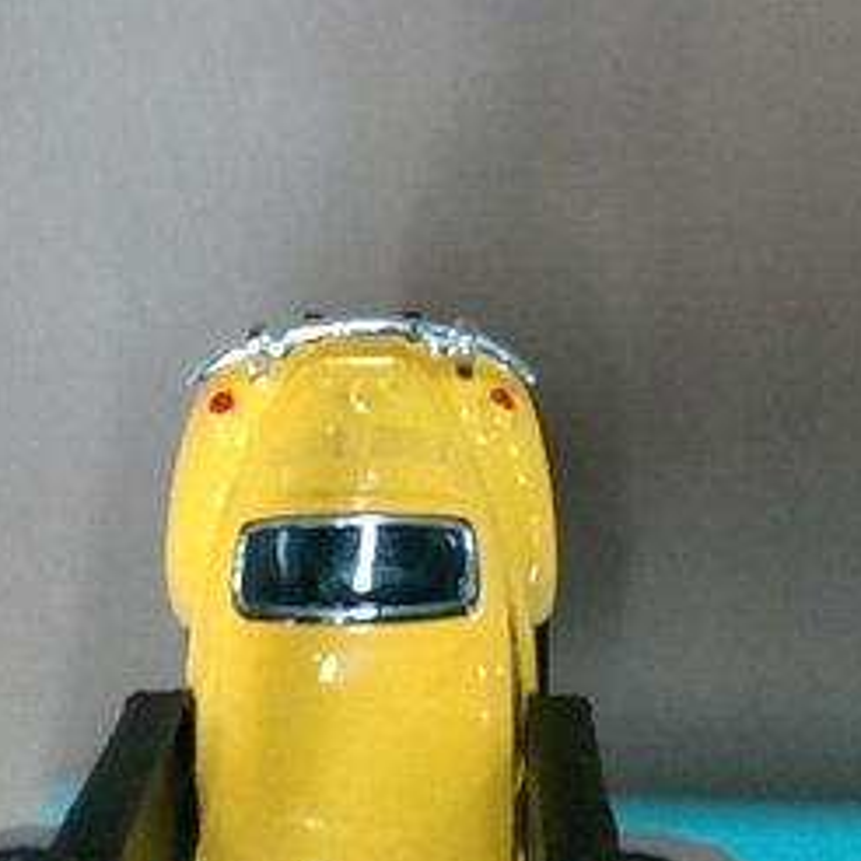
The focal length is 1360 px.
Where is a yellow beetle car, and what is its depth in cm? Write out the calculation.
Pixel: (365, 491)
Endpoints: (197, 700), (523, 700)
Size in pixels = 523 - 197 = 326 px
Real size ≈ 3.5 cm
Distance = focal length × real size / size in pixels = 1360 × 3.5 / 326 = 14.6 cm
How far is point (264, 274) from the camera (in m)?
0.277
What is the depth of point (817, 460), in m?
0.288
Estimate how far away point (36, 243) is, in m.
0.274
